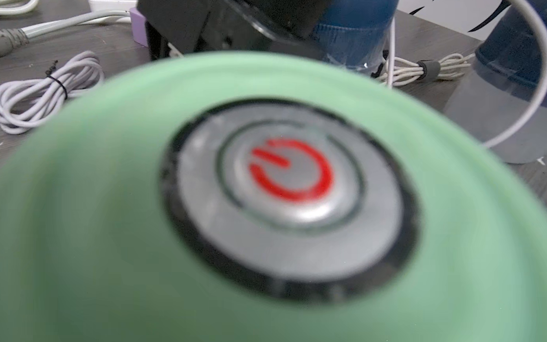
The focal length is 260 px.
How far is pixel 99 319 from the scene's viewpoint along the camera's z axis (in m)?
0.06

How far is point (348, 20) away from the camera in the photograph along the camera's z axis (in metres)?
0.16

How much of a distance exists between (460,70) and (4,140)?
1.574 feet

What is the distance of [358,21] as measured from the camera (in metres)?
0.16

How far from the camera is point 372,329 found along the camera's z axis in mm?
70

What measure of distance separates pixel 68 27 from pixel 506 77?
421mm

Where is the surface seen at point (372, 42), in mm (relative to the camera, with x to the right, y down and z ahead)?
(60, -74, 177)

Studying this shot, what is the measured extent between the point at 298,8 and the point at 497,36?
0.20 meters

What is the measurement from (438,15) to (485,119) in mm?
481

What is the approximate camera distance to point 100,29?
0.31 metres

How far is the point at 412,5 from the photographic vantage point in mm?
628

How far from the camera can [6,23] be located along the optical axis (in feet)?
0.90

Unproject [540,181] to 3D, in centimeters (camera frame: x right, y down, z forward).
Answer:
(21.8, 1.0, 24.8)

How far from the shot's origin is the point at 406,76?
1.047 feet

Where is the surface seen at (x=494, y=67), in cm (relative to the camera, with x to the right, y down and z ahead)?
(15.9, -7.0, 21.9)

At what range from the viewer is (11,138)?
165 mm

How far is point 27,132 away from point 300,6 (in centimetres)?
20.2
